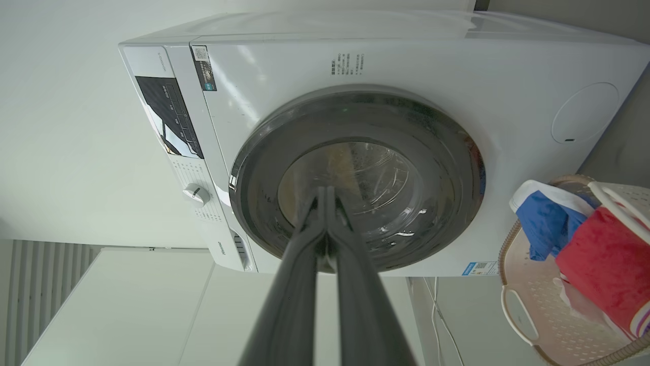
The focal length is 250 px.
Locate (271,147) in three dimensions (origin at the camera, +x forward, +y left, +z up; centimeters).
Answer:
(41.4, 8.5, 5.5)

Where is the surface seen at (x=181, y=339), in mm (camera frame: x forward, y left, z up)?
(1253, 723, -819)

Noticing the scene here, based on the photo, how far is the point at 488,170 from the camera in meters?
0.479

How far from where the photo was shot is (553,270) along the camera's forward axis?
1.700 feet

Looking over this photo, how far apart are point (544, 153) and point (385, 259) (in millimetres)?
393

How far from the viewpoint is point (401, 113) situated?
14.23 inches

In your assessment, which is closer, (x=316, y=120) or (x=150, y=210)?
(x=316, y=120)

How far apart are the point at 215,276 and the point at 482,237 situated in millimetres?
1463

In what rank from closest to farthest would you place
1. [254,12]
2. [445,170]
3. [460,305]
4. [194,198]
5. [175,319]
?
[445,170]
[194,198]
[254,12]
[460,305]
[175,319]

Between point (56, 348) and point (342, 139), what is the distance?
1.853 metres

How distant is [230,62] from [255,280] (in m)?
1.386

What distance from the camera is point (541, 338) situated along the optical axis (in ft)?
1.436

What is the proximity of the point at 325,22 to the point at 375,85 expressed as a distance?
24.2 cm

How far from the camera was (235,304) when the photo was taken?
139.0 cm

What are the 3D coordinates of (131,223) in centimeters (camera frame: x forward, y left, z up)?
(151.1, 117.1, -26.9)

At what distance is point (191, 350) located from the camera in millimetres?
1202

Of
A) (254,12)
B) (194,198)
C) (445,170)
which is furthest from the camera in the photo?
(254,12)

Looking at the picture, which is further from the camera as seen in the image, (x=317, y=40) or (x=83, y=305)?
(x=83, y=305)

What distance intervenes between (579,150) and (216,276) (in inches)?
66.42

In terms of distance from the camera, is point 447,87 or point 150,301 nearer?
point 447,87

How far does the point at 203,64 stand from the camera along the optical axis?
37.9 cm

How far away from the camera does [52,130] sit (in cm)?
109.5

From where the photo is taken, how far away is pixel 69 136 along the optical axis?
1114mm
